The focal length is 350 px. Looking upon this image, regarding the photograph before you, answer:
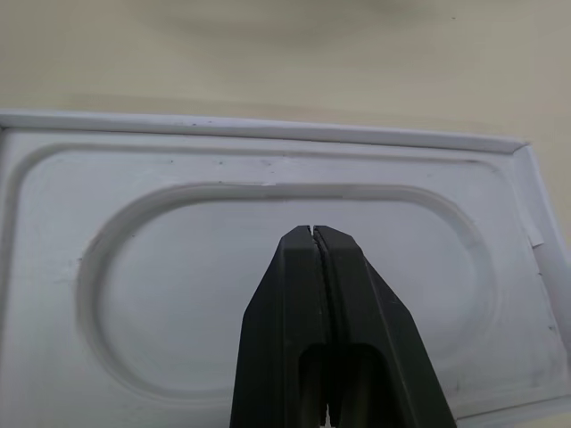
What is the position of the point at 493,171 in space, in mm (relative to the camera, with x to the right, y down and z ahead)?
(86, -17, 141)

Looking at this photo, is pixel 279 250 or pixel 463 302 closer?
pixel 279 250

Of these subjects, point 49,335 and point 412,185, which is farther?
point 412,185

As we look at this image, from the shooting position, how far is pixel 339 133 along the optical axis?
0.123 meters

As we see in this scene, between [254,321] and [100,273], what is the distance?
0.053m

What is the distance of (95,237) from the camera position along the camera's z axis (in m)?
0.095

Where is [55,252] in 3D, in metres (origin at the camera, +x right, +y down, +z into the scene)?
(-0.059, 0.010, 0.092)

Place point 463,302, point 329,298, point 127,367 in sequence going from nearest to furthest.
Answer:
point 329,298
point 127,367
point 463,302

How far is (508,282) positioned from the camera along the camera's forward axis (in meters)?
0.124

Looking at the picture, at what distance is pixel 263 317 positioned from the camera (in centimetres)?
6.4

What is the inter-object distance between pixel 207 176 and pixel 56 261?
46 millimetres

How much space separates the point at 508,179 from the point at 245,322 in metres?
0.130

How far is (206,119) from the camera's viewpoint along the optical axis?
11.0 centimetres

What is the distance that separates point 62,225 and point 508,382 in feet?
0.466

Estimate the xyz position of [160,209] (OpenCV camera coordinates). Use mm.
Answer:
(-36, -1, 104)

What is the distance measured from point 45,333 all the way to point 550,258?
0.542 ft

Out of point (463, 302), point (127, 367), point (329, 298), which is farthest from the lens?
point (463, 302)

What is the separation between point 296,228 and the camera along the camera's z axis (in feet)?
0.291

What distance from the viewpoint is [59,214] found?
0.096m

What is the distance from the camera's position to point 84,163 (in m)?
0.102

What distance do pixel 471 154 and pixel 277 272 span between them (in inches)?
4.33

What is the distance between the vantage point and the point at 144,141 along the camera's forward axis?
10.7 cm

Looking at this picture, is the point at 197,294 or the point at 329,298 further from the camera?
the point at 197,294
